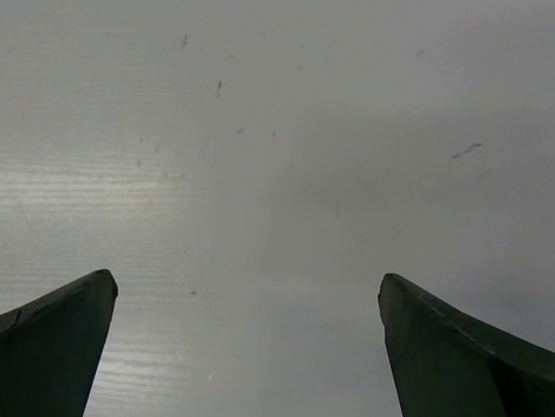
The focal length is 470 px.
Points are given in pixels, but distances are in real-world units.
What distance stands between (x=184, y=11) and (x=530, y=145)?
0.219m

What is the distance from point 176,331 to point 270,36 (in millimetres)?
183

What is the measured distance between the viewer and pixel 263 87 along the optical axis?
278mm

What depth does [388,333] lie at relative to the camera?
138 mm

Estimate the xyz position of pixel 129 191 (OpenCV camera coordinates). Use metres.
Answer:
(-0.088, -0.010, 0.275)

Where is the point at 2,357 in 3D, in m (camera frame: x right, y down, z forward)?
(-0.052, 0.028, 0.085)

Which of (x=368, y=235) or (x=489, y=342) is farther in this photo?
(x=368, y=235)

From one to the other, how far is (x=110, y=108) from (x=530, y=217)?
0.255 metres

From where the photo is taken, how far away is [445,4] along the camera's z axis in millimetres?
279

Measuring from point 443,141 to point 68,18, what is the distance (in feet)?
0.781

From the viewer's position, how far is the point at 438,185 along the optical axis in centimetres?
27.2

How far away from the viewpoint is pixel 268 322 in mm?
268

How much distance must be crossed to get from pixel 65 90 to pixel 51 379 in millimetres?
222

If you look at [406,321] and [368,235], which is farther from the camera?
[368,235]

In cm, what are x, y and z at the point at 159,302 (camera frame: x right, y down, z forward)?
(-7.0, 5.6, 27.0)

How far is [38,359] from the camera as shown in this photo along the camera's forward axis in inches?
3.89

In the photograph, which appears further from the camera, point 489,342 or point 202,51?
point 202,51

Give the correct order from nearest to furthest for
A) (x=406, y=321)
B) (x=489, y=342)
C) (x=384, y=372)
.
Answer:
(x=489, y=342), (x=406, y=321), (x=384, y=372)

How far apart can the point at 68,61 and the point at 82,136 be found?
0.048m

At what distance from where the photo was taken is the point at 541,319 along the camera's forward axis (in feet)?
0.871

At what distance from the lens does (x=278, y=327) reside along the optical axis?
0.268 metres

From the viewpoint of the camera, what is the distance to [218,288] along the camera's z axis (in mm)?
270

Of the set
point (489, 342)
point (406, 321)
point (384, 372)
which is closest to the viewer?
point (489, 342)
